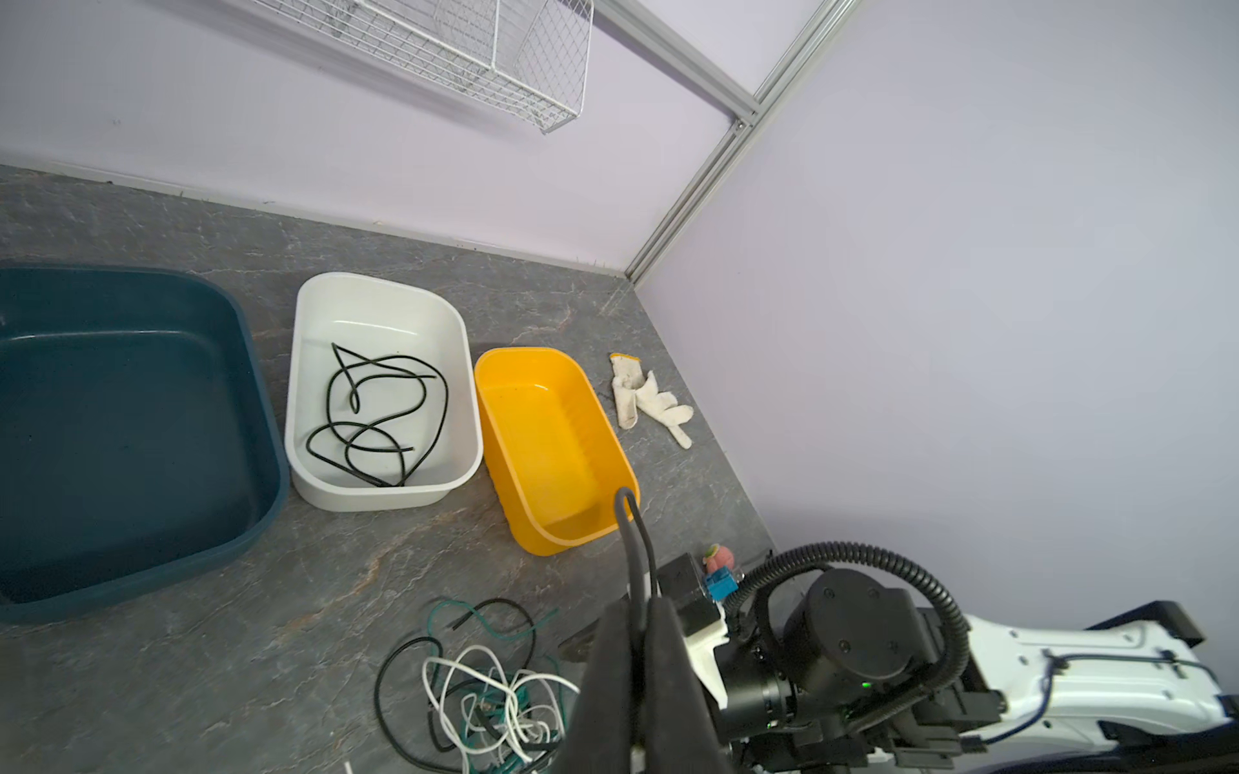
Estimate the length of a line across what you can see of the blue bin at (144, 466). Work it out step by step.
Real span ≈ 24.7 cm
Edge pixels: (144, 269), (144, 592)
Span in pixels = 592 - 269 = 323 px
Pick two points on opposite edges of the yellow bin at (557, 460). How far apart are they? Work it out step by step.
Real span ≈ 24.9 cm
Edge pixels: (512, 348), (588, 541)
Span in pixels = sqrt((588 - 512)^2 + (541 - 348)^2) = 207 px
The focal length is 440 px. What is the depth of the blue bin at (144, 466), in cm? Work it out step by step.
Distance from the camera = focal length * real span / span in pixels = 440 * 24.7 / 323 = 33.6 cm
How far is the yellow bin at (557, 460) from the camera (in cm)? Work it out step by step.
Distance from the camera = focal length * real span / span in pixels = 440 * 24.9 / 207 = 52.9 cm
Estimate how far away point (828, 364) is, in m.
0.746
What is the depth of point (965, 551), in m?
0.628
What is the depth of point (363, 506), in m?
0.394
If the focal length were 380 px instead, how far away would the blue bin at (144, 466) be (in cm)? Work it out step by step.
Distance from the camera = focal length * real span / span in pixels = 380 * 24.7 / 323 = 29.1 cm
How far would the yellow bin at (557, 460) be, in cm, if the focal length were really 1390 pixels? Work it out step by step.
Distance from the camera = focal length * real span / span in pixels = 1390 * 24.9 / 207 = 167.2 cm
